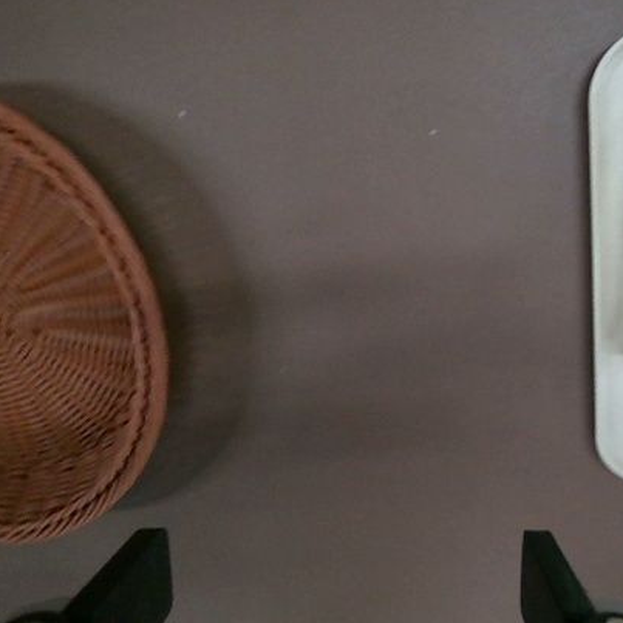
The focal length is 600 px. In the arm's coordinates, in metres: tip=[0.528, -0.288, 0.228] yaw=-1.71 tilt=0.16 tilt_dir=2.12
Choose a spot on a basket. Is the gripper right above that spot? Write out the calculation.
Basket: pixel (31, 347)
Going straight down, the gripper lands at: (418, 334)
Gap right in the image ≈ -0.260 m
Gap up in the image ≈ -0.010 m
Image right, in the arm's axes = (cos(yaw), sin(yaw)) = (cos(-1.71), sin(-1.71)) = (-0.139, -0.990)
Image up, in the arm's axes = (-sin(yaw), cos(yaw)) = (0.990, -0.139)
Move = gap right * image right + gap up * image up = -0.260 * (-0.139, -0.990) + (-0.010) * (0.990, -0.139) = (0.026, 0.259) m
Target = tip + move = (0.528, -0.288) + (0.026, 0.259) = (0.554, -0.029) m
Distance to move = sqrt(0.026^2 + 0.259^2) = 0.260 m
Lined up (within 0.02 m)? 0.260 >= 0.02, so no
